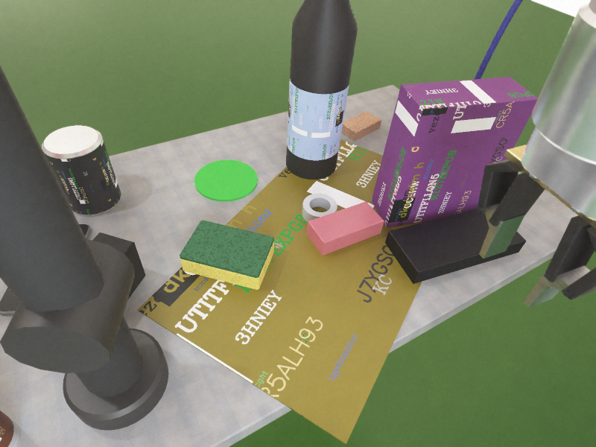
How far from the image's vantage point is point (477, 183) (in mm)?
588

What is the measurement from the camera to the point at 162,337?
1.532 feet

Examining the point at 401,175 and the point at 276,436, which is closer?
the point at 401,175

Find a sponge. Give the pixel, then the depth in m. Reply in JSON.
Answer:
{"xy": [228, 254], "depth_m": 0.514}

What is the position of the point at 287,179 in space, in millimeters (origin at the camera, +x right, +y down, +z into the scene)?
(-18, -73, 674)

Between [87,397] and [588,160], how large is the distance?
43.5cm

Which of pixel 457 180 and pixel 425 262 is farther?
pixel 457 180

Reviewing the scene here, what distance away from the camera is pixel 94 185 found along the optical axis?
1.836ft

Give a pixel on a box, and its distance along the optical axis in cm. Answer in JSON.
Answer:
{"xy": [444, 245], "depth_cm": 55.5}

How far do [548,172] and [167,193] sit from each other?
53.0 cm

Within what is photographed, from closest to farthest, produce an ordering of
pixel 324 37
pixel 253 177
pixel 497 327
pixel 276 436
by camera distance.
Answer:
pixel 324 37, pixel 253 177, pixel 276 436, pixel 497 327

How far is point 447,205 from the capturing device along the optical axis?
60.7 cm

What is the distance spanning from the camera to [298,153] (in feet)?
2.128

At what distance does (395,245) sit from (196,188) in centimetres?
32.1

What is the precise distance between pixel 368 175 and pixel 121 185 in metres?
0.405

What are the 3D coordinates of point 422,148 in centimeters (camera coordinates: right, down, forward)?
(15.8, -9.5, 51.1)

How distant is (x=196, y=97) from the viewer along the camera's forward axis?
252.5 centimetres

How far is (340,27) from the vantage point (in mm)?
512

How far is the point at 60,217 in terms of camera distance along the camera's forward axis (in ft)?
0.811
